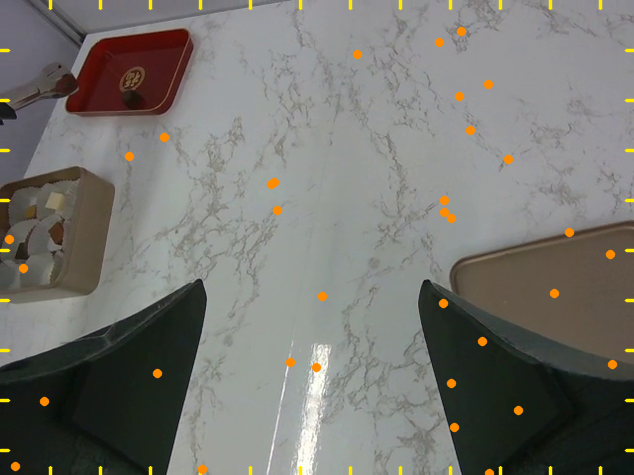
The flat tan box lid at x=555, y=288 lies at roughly 0.360 m from the camera.
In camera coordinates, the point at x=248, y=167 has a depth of 0.531 m.
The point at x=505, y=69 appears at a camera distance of 0.453 m.
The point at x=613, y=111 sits 0.398 m from the camera.
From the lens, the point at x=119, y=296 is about 0.533 m away.
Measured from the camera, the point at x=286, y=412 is 0.407 m away.
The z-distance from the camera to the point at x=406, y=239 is 0.425 m.
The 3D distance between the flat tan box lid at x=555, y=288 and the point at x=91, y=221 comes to 0.588 m.
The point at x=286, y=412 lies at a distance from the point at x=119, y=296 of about 0.291 m.
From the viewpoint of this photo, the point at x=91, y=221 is 0.556 m away.
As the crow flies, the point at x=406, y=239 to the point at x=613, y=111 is 0.250 m.
